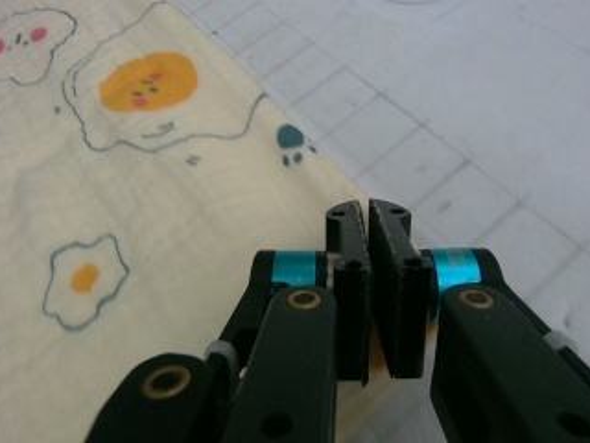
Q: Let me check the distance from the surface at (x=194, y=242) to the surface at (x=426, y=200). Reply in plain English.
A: Straight-line distance, the surface at (x=194, y=242) to the surface at (x=426, y=200): 7.2cm.
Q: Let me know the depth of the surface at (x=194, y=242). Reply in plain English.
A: The surface at (x=194, y=242) is at a depth of 12.6cm.
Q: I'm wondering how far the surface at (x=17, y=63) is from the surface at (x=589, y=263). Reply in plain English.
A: The straight-line distance between the surface at (x=589, y=263) and the surface at (x=17, y=63) is 23.9cm.
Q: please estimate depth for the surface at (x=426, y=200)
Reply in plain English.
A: The surface at (x=426, y=200) lies at roughly 11.6cm from the camera.
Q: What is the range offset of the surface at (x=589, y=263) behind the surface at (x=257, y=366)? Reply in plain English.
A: In this image, the surface at (x=589, y=263) is behind the surface at (x=257, y=366) by roughly 4.3cm.
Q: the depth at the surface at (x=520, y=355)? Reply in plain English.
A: As far as I can tell, the surface at (x=520, y=355) is 5.3cm from the camera.
